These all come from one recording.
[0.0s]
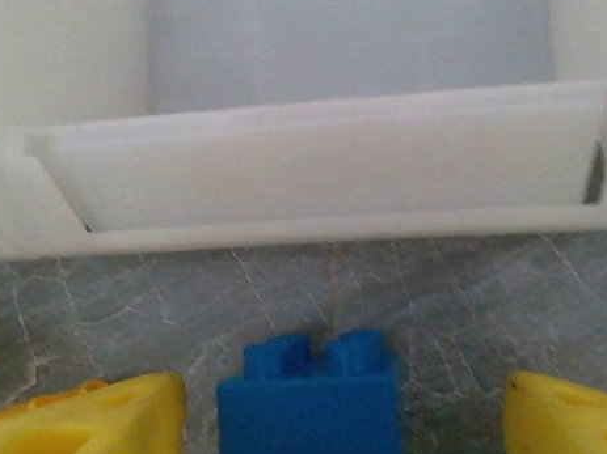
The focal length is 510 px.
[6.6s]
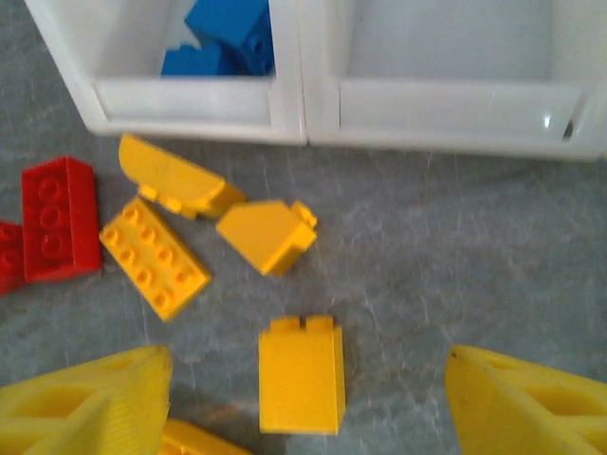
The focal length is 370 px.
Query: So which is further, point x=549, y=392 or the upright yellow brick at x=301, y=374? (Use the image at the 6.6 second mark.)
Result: The upright yellow brick at x=301, y=374
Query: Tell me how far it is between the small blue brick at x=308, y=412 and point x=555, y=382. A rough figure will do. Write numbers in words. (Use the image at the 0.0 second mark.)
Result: Four centimetres
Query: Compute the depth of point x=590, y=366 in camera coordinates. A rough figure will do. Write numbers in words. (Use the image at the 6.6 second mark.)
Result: Fifteen centimetres
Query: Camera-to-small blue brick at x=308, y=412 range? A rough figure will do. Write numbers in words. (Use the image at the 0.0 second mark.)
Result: Nine centimetres
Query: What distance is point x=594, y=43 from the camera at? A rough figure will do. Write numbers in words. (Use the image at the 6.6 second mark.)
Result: Fourteen centimetres
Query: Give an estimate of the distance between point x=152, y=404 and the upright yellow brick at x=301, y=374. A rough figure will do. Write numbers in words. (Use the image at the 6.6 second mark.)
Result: Seven centimetres
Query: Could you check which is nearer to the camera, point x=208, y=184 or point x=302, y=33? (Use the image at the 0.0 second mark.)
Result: Point x=208, y=184
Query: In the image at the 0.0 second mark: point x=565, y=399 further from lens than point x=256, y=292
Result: No
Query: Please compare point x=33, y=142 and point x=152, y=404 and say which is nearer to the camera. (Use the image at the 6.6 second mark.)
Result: Point x=152, y=404
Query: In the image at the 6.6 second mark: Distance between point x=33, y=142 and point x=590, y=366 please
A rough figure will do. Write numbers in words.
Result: Thirty-three centimetres
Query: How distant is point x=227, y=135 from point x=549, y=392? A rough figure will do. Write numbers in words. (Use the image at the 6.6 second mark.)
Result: Sixteen centimetres
